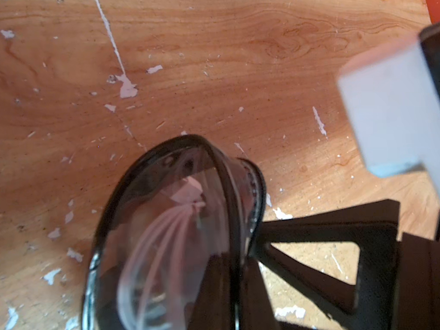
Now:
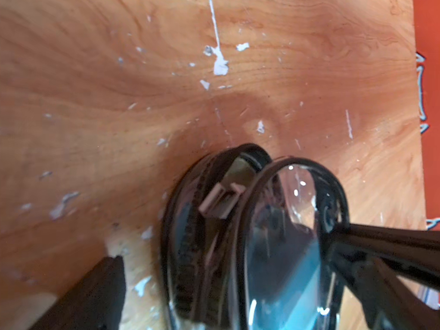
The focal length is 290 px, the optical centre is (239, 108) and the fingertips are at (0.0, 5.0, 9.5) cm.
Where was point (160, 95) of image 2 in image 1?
[60, 122]
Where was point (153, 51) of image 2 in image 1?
[50, 88]
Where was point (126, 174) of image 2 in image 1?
[28, 187]
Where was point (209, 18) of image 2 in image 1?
[112, 52]
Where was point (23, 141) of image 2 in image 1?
out of view
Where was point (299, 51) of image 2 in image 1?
[233, 61]
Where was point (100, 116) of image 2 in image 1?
[0, 145]
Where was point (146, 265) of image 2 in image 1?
[55, 259]
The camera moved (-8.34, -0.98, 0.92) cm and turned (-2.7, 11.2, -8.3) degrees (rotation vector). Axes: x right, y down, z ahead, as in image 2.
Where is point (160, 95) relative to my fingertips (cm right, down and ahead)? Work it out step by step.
Match in image 1: (60, 122)
Lens distortion: small
With the camera's turn undone = (60, 122) rotated by (2.7, -11.2, 8.3) degrees = (-30, 75)
Shift in x = -30 − 160 = -190 px
Pixels from centre = -30 − 239 = -269 px
Depth = (focal length × move right − pixels from centre × move ahead) / shift = (290 × (-8.34) − (-269) × 0.92) / (-190) = (-2418.6 − (-247.48)) / (-190) = -2171.12 / (-190) = 11.4 cm
Right of the camera = (x − centre x) × depth / focal length = (160 − 239) × 11.4 / 290 = -3.1 cm
Down from the camera = (y − centre y) × depth / focal length = (95 − 108) × 11.4 / 290 = -0.5 cm
From the fingertips = (right, down, depth) − fingertips = (-3.1, -0.5, 11.4) − (0.0, 5.0, 9.5) = (-3.1, -5.5, 1.9) cm
Would closing now pinch that exact spot? no
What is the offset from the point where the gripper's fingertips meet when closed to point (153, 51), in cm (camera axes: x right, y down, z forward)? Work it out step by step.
Match in image 1: (50, 88)
Lens distortion: small
With the camera's turn undone = (50, 88) rotated by (2.7, -11.2, 8.3) degrees = (-38, 33)
Shift in x = -38 − 153 = -191 px
Pixels from centre = -38 − 239 = -277 px
Depth = (focal length × move right − pixels from centre × move ahead) / shift = (290 × (-8.34) − (-277) × 0.92) / (-191) = (-2418.6 − (-254.84)) / (-191) = -2163.76 / (-191) = 11.3 cm
Right of the camera = (x − centre x) × depth / focal length = (153 − 239) × 11.3 / 290 = -3.4 cm
Down from the camera = (y − centre y) × depth / focal length = (51 − 108) × 11.3 / 290 = -2.2 cm
From the fingertips = (right, down, depth) − fingertips = (-3.4, -2.2, 11.3) − (0.0, 5.0, 9.5) = (-3.4, -7.2, 1.8) cm
Would closing now pinch that exact spot? no
